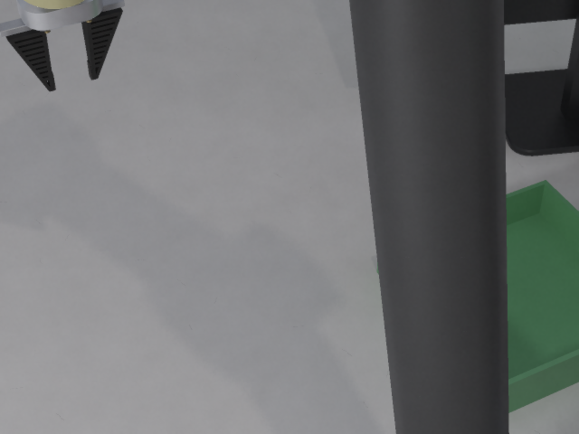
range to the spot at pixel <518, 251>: 117 cm
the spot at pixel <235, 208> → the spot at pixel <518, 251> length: 34 cm
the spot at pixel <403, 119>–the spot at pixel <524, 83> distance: 94 cm
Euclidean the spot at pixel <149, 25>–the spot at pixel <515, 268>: 71 cm
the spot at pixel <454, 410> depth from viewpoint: 62 cm
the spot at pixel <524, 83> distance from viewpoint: 139 cm
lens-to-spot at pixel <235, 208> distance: 124 cm
